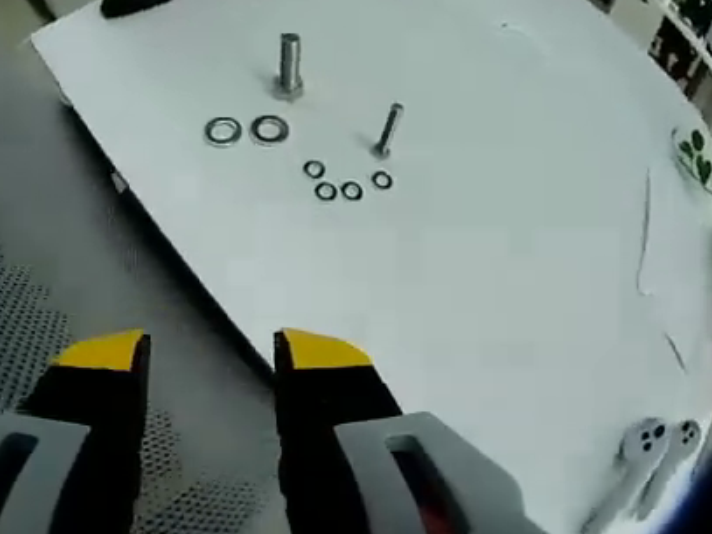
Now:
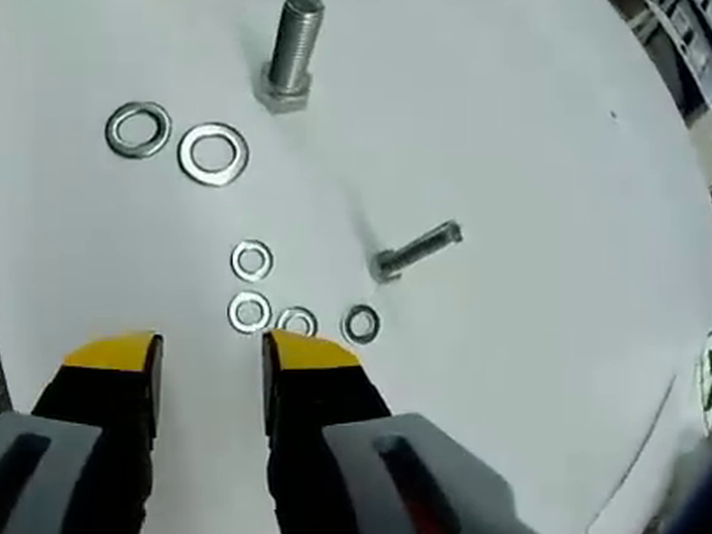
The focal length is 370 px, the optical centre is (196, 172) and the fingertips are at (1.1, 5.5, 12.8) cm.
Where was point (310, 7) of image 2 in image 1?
[294, 39]
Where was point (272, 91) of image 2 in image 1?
[285, 91]
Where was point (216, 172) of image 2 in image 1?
[275, 138]
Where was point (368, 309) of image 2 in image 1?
[382, 172]
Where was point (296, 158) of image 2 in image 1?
[315, 118]
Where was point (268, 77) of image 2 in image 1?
[280, 84]
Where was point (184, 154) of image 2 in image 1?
[254, 136]
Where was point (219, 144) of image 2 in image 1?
[269, 125]
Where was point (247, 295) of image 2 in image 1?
[320, 185]
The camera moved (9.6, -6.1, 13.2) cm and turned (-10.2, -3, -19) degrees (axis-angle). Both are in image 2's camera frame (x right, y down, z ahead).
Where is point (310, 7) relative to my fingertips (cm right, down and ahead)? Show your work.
Match in image 1: (294, 39)
Lens distortion: too large to triangulate
Depth by eye ≈ 15.1 cm
Right of the camera ≈ 5.2 cm
Down from the camera ≈ -7.5 cm
Offset = (right, down, depth) - fingertips = (5.2, -7.5, 15.1) - (1.1, 5.5, 12.8) = (4.1, -13.0, 2.3) cm
Is that point where the fingertips would close? no
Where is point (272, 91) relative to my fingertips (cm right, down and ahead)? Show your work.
Match in image 1: (285, 91)
Lens distortion: too large to triangulate
Depth by eye ≈ 20.1 cm
Right of the camera = (x - centre x) * depth / focal length = (272 - 196) * 20.1 / 370 = 4.1 cm
Down from the camera = (y - centre y) * depth / focal length = (91 - 172) * 20.1 / 370 = -4.4 cm
Offset = (right, down, depth) - fingertips = (4.1, -4.4, 20.1) - (1.1, 5.5, 12.8) = (3.0, -9.9, 7.3) cm
Is that point where the fingertips would close? no
